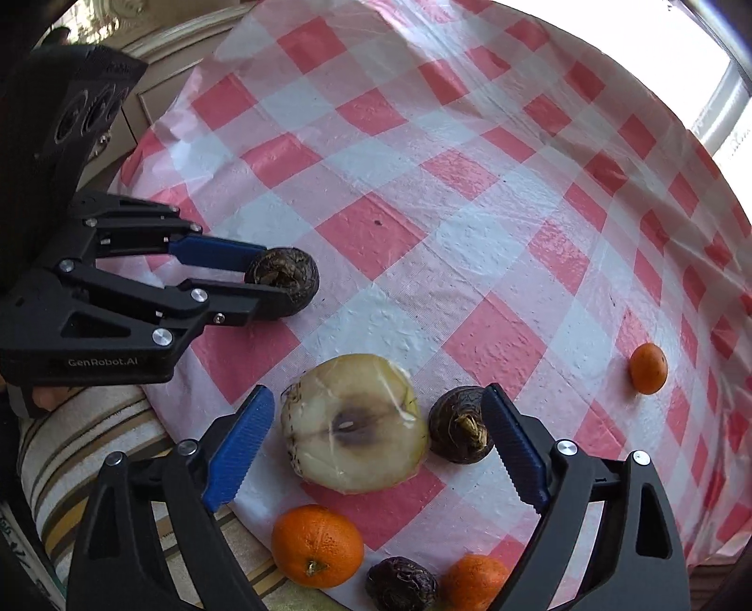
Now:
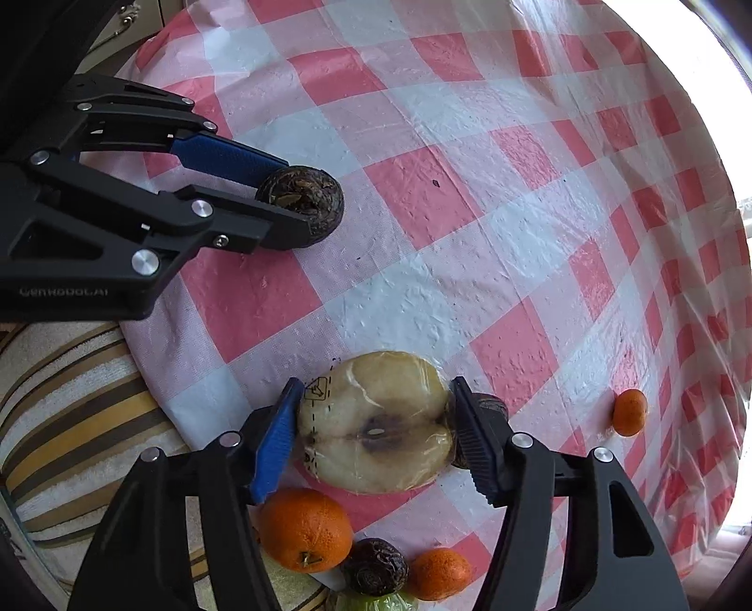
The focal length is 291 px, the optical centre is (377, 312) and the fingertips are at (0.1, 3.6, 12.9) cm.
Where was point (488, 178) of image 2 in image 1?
[426, 203]
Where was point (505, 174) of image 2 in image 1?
[441, 195]
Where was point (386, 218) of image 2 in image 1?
[340, 262]
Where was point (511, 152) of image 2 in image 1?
[444, 175]
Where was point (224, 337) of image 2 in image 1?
[227, 384]
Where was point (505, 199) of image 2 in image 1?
[445, 216]
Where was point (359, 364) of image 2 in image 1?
[322, 370]
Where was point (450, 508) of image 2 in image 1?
[472, 512]
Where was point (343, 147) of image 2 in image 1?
[296, 216]
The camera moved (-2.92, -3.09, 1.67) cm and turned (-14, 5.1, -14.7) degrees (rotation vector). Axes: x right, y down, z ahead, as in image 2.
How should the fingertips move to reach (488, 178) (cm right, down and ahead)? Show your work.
In image 1: (426, 203)
Lens distortion: too large to triangulate
Depth: about 17.1 cm
Right of the camera: about 7.5 cm
Down from the camera: about -9.1 cm
Offset = (right, down, depth) - fingertips = (7.5, -9.1, 17.1) - (0.1, 3.6, 12.9) = (7.4, -12.7, 4.2) cm
Between the fingers? no
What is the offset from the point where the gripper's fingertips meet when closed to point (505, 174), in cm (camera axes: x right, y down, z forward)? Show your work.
In image 1: (441, 195)
Lens distortion: too large to triangulate
Depth: about 17.6 cm
Right of the camera: about 9.1 cm
Down from the camera: about -9.9 cm
Offset = (right, down, depth) - fingertips = (9.1, -9.9, 17.6) - (0.1, 3.6, 12.9) = (9.0, -13.5, 4.7) cm
Between the fingers? no
